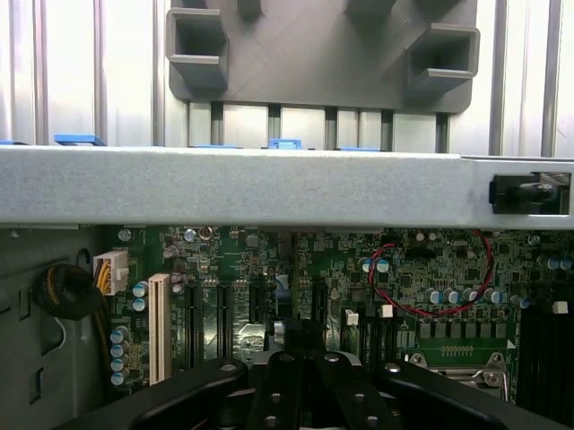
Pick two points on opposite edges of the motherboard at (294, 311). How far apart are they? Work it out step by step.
Real size ≈ 27.4 cm
Edges: (110, 309), (520, 315)
Size in pixels = √((520 − 110)² + (315 − 309)²) = 410 px
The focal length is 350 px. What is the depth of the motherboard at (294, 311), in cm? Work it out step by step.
Distance from the camera = focal length × real size / size in pixels = 350 × 27.4 / 410 = 23.4 cm
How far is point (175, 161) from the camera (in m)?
0.08
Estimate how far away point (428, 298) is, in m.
0.23
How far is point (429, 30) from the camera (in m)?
0.21
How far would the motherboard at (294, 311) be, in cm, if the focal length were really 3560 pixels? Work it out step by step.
Distance from the camera = focal length × real size / size in pixels = 3560 × 27.4 / 410 = 237.9 cm
